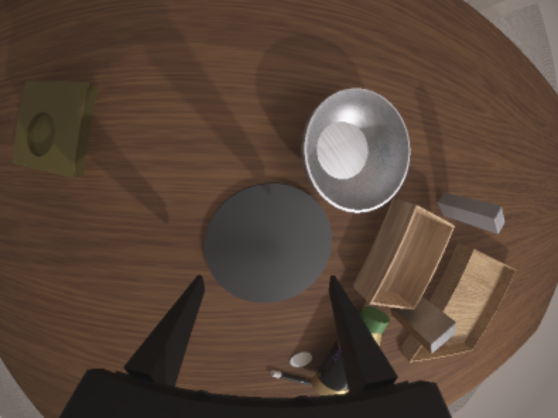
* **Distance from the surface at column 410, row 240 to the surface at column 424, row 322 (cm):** 8.4 cm
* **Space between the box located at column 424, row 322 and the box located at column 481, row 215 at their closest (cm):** 8.8 cm
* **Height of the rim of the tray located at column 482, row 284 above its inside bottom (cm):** 2.5 cm
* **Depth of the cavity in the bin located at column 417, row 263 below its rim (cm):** 3.0 cm
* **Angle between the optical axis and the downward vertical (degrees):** 18°
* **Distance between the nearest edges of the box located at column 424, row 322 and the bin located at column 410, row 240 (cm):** 0.8 cm
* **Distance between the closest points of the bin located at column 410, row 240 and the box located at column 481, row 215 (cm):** 1.4 cm
